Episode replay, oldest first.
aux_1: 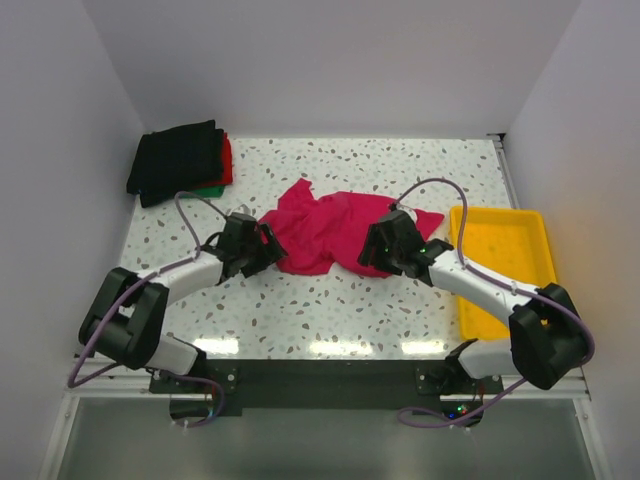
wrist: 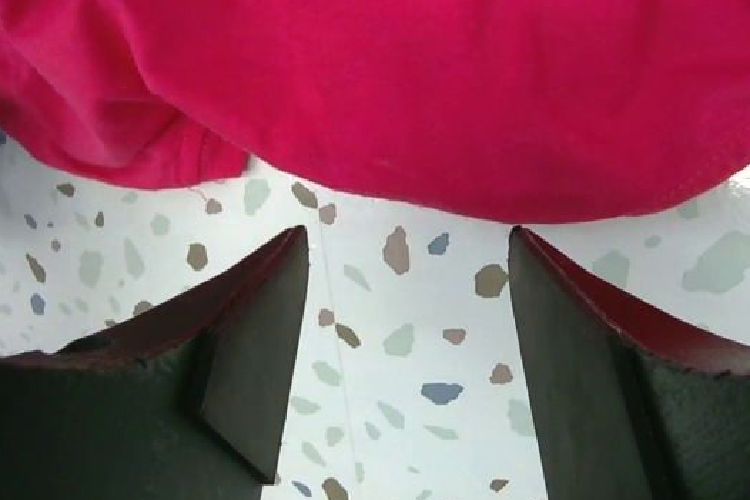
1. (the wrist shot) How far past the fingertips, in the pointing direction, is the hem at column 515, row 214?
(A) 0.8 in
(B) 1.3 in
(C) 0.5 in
(B) 1.3 in
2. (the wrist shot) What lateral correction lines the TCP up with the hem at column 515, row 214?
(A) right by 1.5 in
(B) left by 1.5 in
(A) right by 1.5 in
